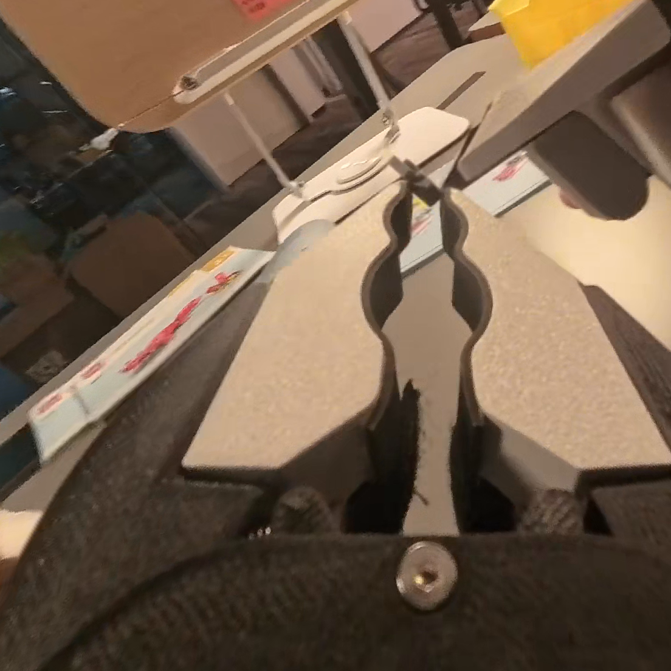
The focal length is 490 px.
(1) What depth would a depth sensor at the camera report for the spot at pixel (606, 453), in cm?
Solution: roughly 6.4 cm
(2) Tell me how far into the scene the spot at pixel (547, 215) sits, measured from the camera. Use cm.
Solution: roughly 28.0 cm
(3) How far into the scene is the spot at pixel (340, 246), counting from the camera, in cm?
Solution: roughly 10.6 cm
